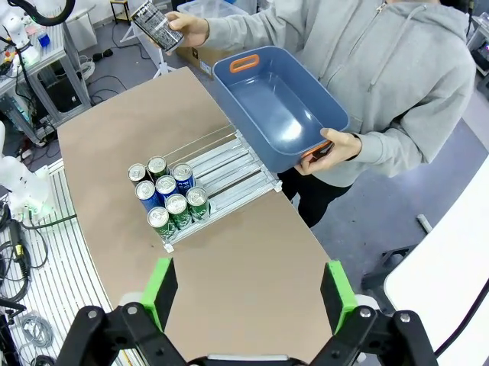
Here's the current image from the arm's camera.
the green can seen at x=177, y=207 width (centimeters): 5
